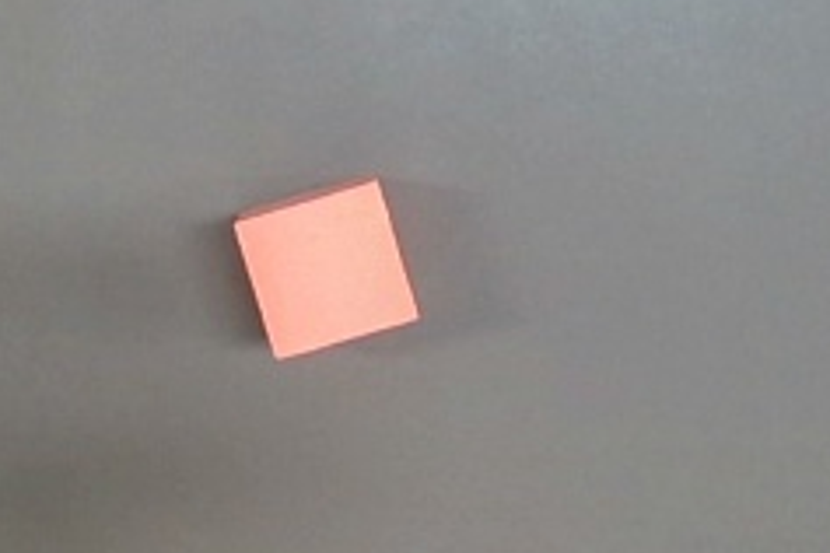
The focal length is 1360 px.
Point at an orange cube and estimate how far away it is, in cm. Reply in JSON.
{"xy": [323, 260], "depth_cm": 55.8}
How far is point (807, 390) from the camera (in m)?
0.622
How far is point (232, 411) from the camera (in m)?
0.631
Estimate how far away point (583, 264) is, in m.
0.613
